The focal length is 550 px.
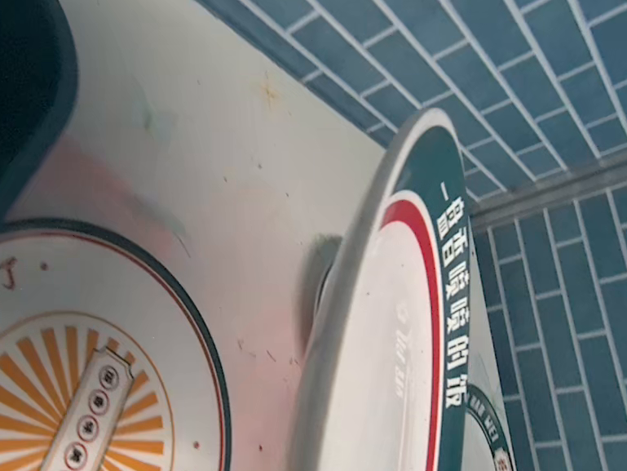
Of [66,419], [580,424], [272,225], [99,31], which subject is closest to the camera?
[66,419]

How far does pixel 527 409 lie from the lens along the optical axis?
31.40 inches

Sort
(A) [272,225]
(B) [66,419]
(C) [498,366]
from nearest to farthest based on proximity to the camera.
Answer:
(B) [66,419] < (A) [272,225] < (C) [498,366]

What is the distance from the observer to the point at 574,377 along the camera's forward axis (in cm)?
77.4

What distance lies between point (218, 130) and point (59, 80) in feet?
0.643

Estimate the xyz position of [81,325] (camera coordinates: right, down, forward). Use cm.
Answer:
(-11.5, 4.2, 25.9)

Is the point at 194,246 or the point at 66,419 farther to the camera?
the point at 194,246

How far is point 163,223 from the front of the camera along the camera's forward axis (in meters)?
0.331

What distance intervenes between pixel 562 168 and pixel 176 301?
26.74 inches

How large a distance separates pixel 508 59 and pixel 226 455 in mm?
462

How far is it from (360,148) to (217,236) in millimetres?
261

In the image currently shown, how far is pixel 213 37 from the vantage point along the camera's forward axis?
426mm

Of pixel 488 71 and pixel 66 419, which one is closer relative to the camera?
pixel 66 419

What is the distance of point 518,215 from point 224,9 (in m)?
0.571

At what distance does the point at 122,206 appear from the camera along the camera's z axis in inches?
12.12

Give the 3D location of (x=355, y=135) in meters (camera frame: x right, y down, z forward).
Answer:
(0.041, -0.094, 0.587)

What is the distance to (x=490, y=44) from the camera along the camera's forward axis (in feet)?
1.820

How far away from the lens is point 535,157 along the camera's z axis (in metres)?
0.774

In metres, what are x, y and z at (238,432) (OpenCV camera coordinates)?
(-0.048, 0.116, 0.333)

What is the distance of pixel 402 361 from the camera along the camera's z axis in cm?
20.2

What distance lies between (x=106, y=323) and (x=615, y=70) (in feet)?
1.908

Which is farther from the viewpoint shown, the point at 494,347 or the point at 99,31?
the point at 494,347

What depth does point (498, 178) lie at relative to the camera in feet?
2.703
